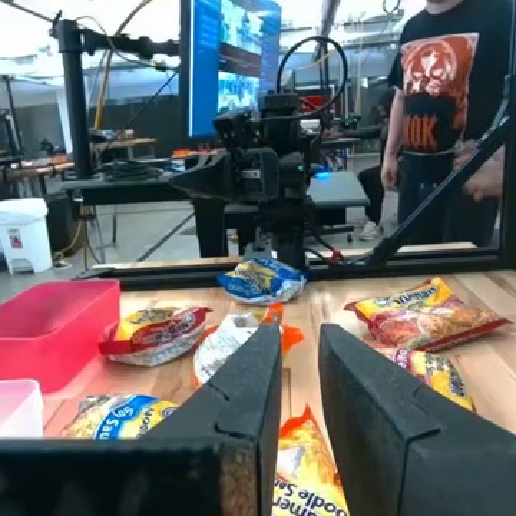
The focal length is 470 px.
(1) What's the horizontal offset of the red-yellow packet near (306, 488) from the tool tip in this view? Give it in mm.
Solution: Right 19 millimetres
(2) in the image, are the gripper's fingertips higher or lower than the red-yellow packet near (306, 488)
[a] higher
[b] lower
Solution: a
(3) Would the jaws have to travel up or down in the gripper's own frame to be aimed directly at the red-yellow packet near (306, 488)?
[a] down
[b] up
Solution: a
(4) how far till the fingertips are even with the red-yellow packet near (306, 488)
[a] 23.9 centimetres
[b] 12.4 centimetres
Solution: b
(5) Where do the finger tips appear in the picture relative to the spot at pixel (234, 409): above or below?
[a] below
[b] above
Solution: b
